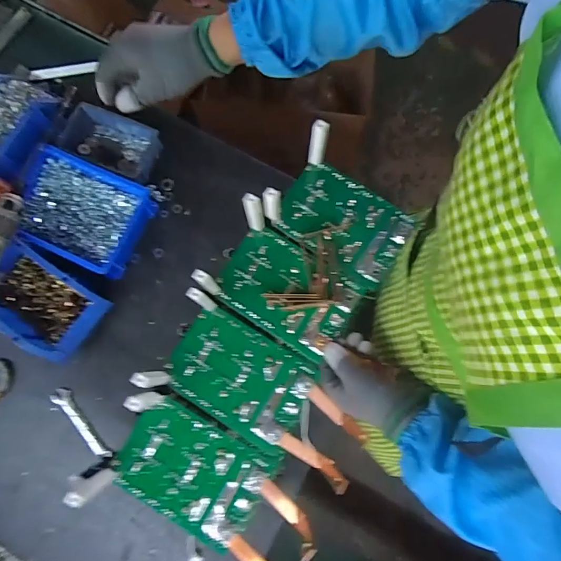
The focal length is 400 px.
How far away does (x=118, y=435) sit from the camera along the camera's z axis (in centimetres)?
59.8

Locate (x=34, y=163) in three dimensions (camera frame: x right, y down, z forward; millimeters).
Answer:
(-388, -185, 632)

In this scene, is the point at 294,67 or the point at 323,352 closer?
the point at 294,67

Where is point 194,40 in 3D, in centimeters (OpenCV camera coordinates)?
(-8.4, -23.6, 39.3)

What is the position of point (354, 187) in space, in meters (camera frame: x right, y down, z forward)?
(0.099, -0.124, 0.532)

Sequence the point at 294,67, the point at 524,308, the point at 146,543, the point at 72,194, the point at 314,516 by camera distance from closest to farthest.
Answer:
the point at 524,308
the point at 294,67
the point at 146,543
the point at 72,194
the point at 314,516

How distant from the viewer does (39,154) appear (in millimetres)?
633

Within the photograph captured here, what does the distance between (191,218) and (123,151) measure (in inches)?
6.43

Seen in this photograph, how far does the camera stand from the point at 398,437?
0.413 m

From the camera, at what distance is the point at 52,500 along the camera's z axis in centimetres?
57.6

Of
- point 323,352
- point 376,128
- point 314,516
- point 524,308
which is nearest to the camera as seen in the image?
point 524,308

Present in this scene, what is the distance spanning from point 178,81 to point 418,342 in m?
0.383

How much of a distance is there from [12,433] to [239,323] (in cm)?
39.9

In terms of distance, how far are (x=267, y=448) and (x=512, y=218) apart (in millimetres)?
376

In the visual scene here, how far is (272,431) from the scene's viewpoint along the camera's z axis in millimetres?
475

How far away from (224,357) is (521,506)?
12.80 inches

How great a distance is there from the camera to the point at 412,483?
37.8cm

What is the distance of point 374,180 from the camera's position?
144.4 centimetres

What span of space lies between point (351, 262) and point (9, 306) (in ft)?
1.699

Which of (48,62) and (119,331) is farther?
(48,62)

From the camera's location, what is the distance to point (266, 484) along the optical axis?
465 mm

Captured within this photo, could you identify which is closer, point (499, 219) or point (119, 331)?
point (499, 219)

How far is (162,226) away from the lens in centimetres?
66.3
